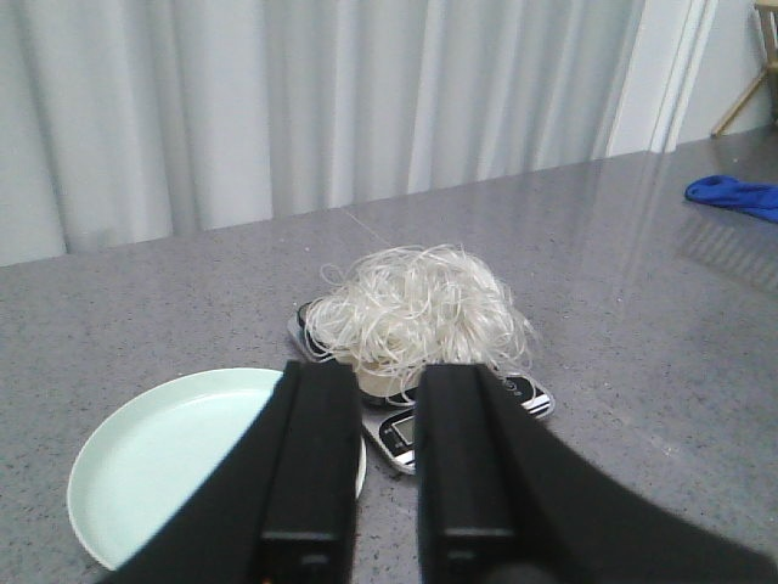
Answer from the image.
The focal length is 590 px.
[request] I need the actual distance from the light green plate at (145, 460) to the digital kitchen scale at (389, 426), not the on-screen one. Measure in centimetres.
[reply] 16.6
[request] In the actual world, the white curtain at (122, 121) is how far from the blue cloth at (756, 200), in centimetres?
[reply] 88.5
